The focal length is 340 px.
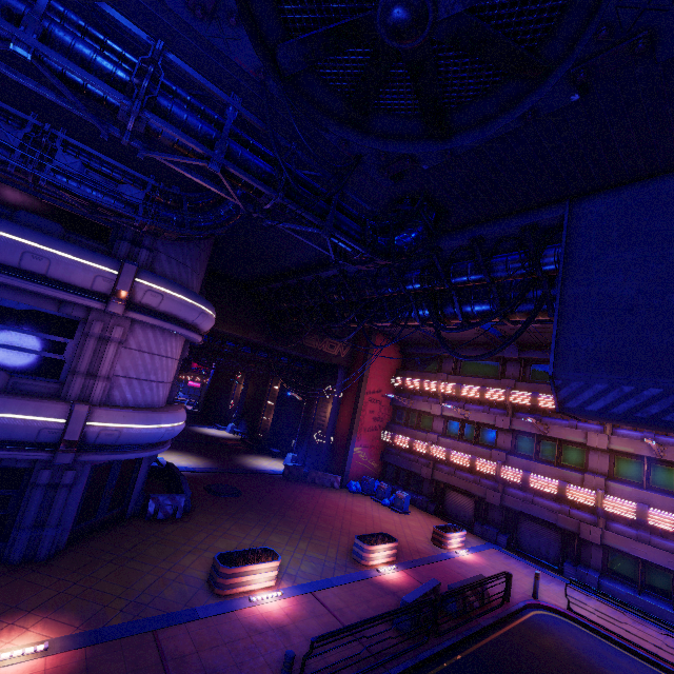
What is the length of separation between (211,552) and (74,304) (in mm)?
9999

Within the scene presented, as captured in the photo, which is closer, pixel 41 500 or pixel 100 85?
pixel 100 85

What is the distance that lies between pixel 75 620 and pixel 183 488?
7945mm

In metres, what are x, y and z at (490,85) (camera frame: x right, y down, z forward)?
(2.55, -4.18, 5.61)

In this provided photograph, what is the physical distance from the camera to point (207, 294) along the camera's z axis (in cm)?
2131

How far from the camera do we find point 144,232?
32.4 ft

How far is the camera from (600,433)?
18.4 meters

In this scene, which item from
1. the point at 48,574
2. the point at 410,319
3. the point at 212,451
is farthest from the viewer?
the point at 212,451

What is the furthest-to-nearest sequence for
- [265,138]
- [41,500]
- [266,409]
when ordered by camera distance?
[266,409]
[41,500]
[265,138]

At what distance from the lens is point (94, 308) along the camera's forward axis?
10.9 m

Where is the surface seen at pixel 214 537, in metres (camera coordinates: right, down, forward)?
(-5.03, 8.22, 13.81)

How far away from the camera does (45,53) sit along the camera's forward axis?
4328 millimetres

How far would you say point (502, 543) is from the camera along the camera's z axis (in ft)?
66.2

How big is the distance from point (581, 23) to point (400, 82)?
8.41 ft

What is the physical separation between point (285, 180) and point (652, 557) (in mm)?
22319

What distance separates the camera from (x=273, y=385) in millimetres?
36125

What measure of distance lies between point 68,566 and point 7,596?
5.58 feet

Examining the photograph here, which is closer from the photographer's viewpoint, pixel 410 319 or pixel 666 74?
pixel 666 74

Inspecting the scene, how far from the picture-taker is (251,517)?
16609mm

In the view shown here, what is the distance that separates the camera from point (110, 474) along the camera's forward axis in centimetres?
1245

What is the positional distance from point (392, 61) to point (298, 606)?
46.1ft

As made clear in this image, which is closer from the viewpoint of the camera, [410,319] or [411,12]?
[411,12]

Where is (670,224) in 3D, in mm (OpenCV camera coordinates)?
(6877, -2314, 6953)
